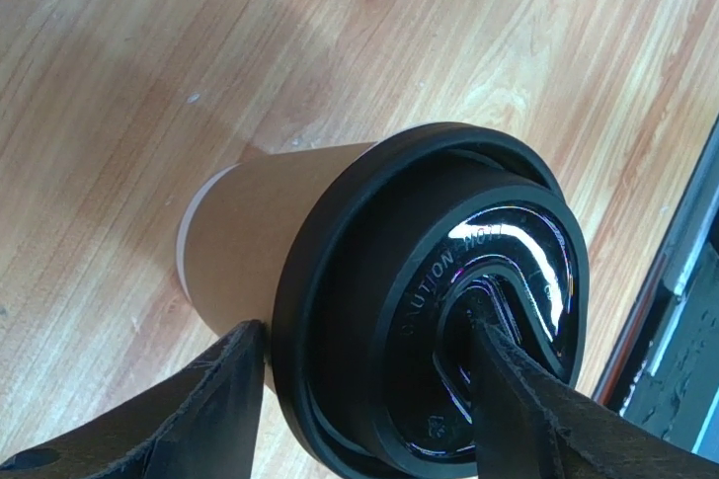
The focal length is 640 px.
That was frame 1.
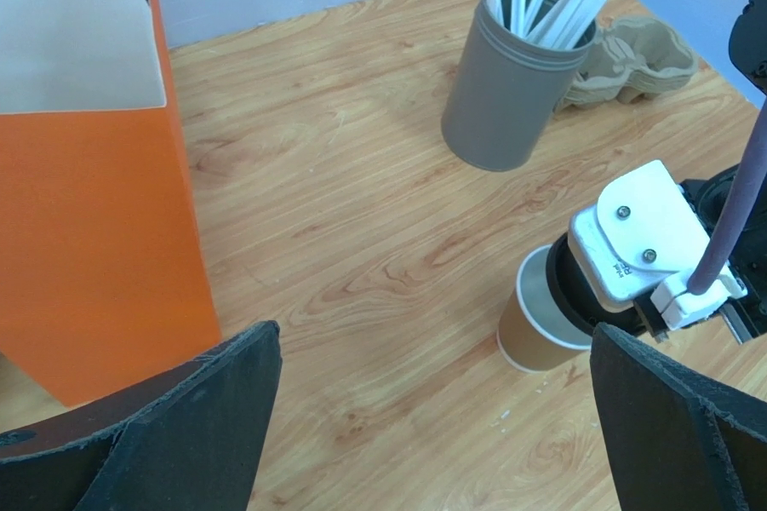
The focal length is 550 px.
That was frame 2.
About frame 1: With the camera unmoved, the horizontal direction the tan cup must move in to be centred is right.
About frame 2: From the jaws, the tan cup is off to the right as seen in the photo.
